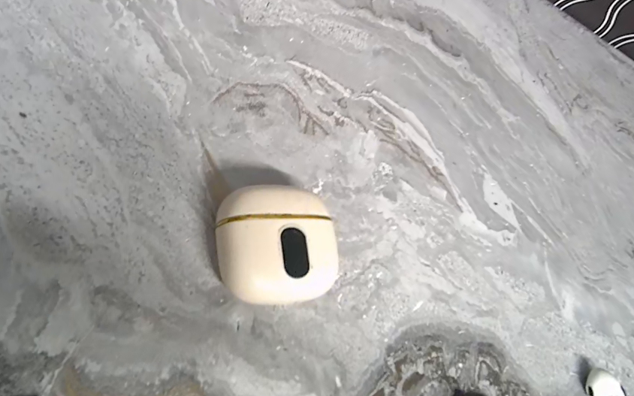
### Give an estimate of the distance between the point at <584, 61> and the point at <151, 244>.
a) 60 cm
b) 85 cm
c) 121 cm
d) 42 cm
d)

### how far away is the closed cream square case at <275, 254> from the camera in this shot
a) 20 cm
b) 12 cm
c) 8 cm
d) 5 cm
a)

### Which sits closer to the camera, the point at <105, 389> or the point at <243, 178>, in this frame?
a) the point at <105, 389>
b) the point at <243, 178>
a)

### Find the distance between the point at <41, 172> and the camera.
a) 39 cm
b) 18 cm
b)

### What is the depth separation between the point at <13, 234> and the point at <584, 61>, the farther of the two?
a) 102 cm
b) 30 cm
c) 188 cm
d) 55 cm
b)

